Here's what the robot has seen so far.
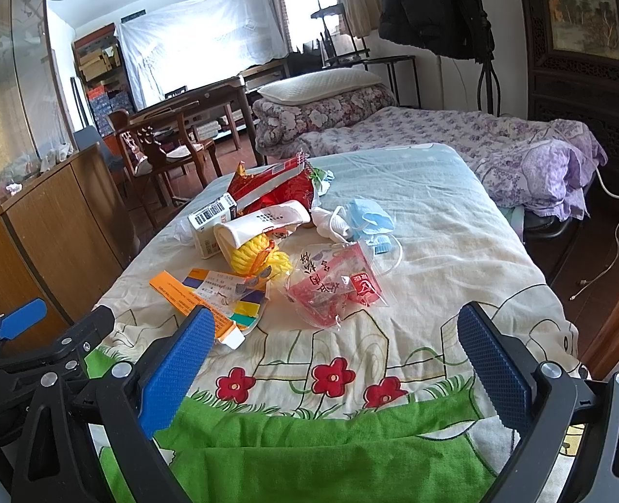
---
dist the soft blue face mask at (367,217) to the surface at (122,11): 4.17 m.
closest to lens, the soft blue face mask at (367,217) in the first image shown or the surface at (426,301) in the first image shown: The surface at (426,301) in the first image shown.
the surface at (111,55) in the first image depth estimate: 2.48 m.
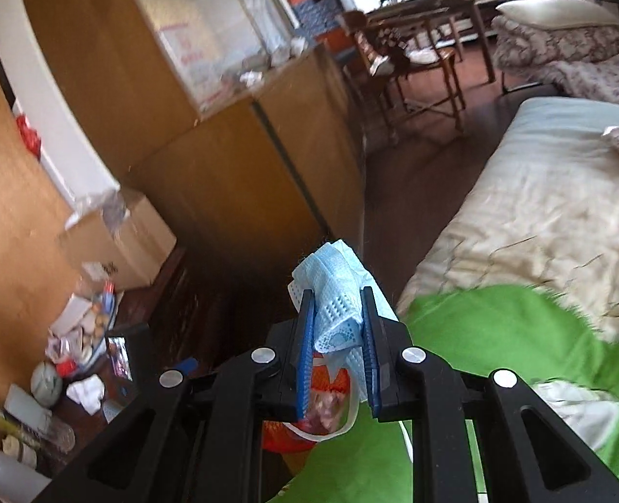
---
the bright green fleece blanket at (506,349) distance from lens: 0.15 m.
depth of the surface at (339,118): 1.20 m.
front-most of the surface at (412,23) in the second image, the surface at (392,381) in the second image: The surface at (392,381) in the second image.
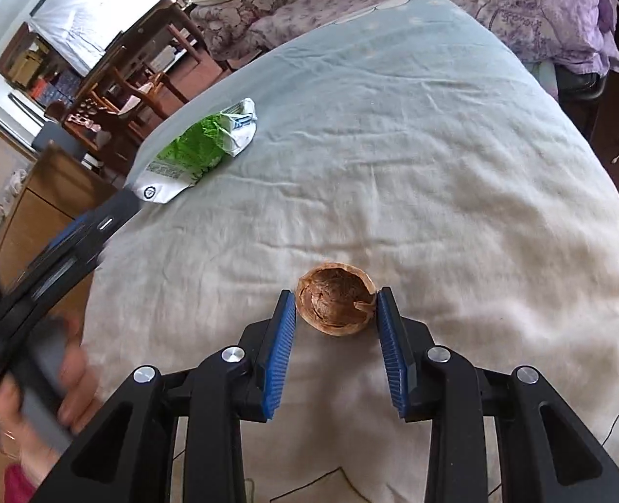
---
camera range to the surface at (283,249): 0.17 m.
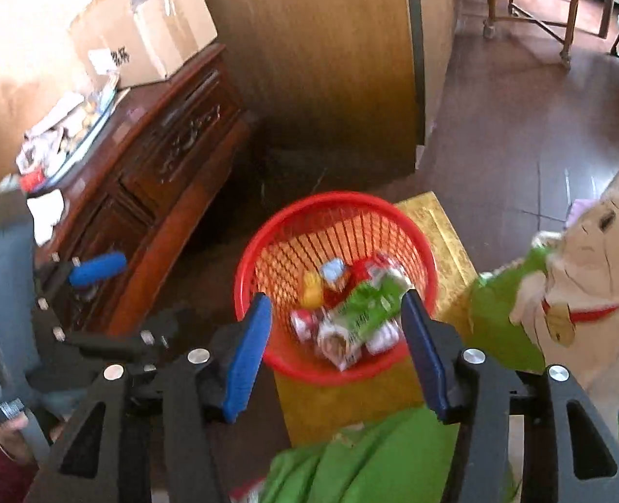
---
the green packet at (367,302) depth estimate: 0.34 m.
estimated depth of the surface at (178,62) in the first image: 2.75 m.
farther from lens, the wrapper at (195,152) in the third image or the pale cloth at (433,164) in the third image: The wrapper.
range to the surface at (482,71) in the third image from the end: 1.84 m.
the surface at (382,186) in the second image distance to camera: 1.36 m.
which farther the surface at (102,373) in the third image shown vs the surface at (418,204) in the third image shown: The surface at (102,373) in the third image shown.
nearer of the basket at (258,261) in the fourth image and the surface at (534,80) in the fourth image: The basket at (258,261) in the fourth image.
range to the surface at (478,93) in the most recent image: 0.82 m.
